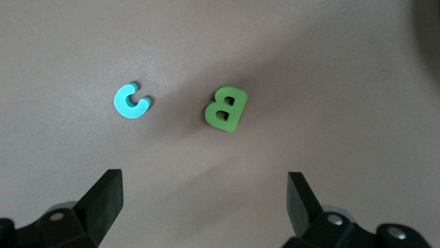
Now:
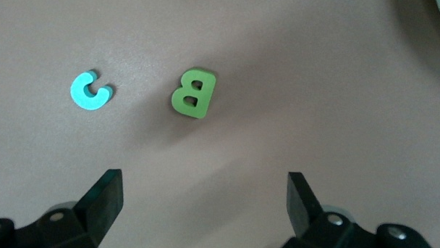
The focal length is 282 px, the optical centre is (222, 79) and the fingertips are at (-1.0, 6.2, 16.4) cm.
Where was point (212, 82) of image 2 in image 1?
[243, 99]
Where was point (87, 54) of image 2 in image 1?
[130, 67]
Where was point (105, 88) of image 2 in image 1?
[145, 99]
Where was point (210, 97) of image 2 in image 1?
[240, 112]
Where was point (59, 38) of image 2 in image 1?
[106, 52]
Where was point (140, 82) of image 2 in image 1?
[176, 94]
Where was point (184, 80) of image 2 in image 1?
[217, 96]
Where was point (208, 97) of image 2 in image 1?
[239, 113]
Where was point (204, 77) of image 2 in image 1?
[236, 94]
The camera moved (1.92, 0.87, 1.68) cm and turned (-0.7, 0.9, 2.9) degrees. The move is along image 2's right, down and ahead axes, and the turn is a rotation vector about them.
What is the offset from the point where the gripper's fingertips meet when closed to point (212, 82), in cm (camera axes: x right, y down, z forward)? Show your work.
Same point in image 1: (243, 99)
Lens distortion: small
Corrected for the turn = (243, 99) rotated by (0.7, -0.9, -2.9) degrees = (239, 95)
Parallax in x = 239 − 212 = 27 px
Pixels from centre = 239 − 222 = 17 px
Depth = (focal length × move right − pixels from centre × move ahead) / parallax = (282 × 1.92 − 17 × 1.68) / 27 = (541.44 − 28.56) / 27 = 512.88 / 27 = 19.0 cm
Right of the camera = (x − centre x) × depth / focal length = (212 − 222) × 19.0 / 282 = -0.7 cm
Down from the camera = (y − centre y) × depth / focal length = (82 − 79) × 19.0 / 282 = 0.2 cm
From the fingertips = (right, down, depth) − fingertips = (-0.7, 0.2, 19.0) − (-1.0, 6.2, 16.4) = (0.3, -6.0, 2.6) cm
Between the fingers? no
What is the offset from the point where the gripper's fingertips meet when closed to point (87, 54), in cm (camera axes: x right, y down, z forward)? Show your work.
Same point in image 1: (130, 67)
Lens distortion: small
Corrected for the turn = (130, 67) rotated by (0.7, -0.9, -2.9) degrees = (124, 68)
Parallax in x = 124 − 87 = 37 px
Pixels from centre = 124 − 222 = -98 px
Depth = (focal length × move right − pixels from centre × move ahead) / parallax = (282 × 1.92 − (-98) × 1.68) / 37 = (541.44 − (-164.64)) / 37 = 706.08 / 37 = 19.1 cm
Right of the camera ≈ -9.3 cm
Down from the camera ≈ -1.7 cm
From the fingertips = (right, down, depth) − fingertips = (-9.3, -1.7, 19.1) − (-1.0, 6.2, 16.4) = (-8.3, -7.9, 2.7) cm
Between the fingers? no
